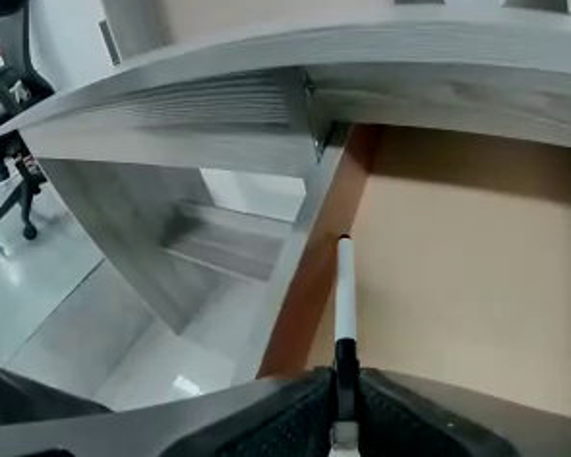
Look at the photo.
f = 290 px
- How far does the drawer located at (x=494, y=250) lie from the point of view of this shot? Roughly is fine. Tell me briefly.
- Approximately 15cm.
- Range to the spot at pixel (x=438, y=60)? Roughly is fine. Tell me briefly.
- Close to 6cm.
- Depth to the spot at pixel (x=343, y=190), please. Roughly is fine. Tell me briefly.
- The camera is 17cm from the spot at pixel (x=343, y=190).
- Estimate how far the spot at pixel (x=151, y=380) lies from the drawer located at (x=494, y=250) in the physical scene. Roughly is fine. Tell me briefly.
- ~97cm
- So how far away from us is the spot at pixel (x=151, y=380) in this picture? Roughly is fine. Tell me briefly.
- Roughly 82cm from the viewpoint.
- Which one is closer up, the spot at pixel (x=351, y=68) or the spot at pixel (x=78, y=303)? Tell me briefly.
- That's the spot at pixel (x=351, y=68).
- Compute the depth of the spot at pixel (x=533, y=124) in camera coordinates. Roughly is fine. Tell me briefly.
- I'd estimate 10cm.
